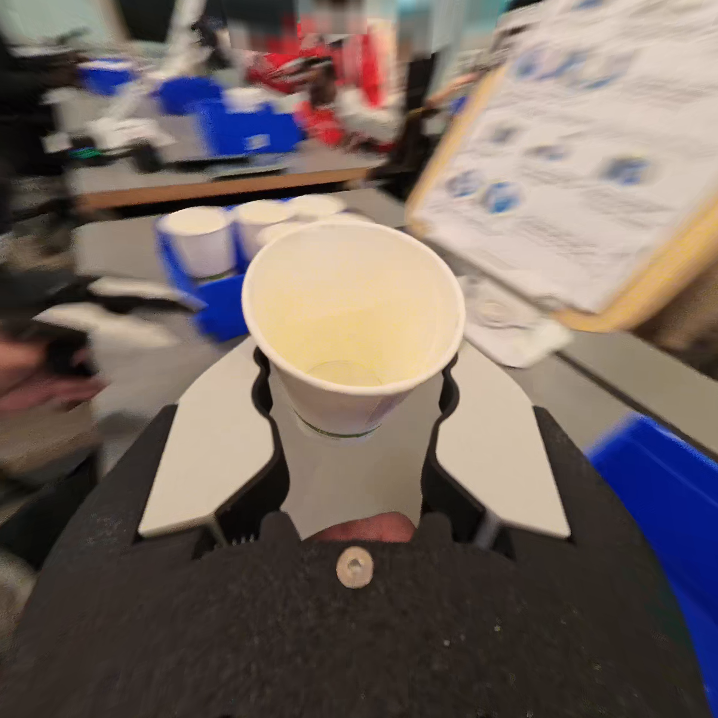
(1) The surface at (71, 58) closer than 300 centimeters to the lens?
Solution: Yes.
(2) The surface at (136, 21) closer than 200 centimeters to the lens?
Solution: No.
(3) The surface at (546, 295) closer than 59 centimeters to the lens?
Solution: Yes.
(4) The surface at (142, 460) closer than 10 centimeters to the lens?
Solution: Yes.
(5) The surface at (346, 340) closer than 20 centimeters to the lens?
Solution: Yes.
